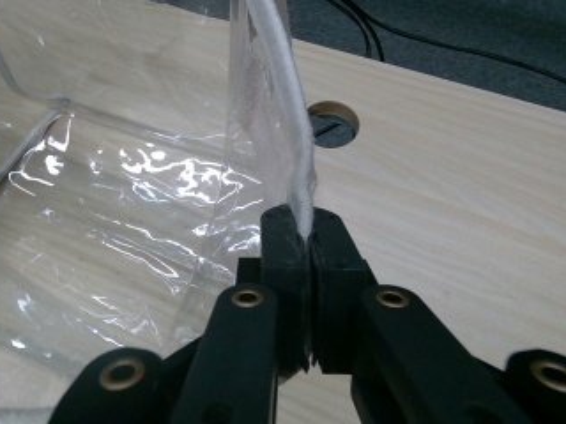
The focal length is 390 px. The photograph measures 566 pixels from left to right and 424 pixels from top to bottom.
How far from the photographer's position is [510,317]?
26.1 centimetres

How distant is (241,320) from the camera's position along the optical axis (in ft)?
0.216

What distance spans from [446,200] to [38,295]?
31.1 centimetres

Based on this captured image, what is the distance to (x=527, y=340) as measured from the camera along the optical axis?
254 millimetres

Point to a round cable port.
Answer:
(331, 124)

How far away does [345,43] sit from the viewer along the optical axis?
4.105 feet

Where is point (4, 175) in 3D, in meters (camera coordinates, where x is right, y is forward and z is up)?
(-0.237, 0.313, 0.031)

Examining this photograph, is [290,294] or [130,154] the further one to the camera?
[130,154]

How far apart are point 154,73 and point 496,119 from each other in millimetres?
308

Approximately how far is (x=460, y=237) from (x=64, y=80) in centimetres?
37.8

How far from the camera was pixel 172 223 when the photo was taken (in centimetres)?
29.3

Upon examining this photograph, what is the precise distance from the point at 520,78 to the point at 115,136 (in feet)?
4.094

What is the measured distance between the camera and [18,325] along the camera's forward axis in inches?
10.23

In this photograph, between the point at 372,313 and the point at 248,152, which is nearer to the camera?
the point at 372,313

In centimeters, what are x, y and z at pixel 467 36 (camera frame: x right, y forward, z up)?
(59.1, 125.4, 56.5)

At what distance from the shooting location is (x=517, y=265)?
27.6 cm

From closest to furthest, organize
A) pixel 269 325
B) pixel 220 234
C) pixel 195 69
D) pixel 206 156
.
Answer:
pixel 269 325, pixel 220 234, pixel 206 156, pixel 195 69

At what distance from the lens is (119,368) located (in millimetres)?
59
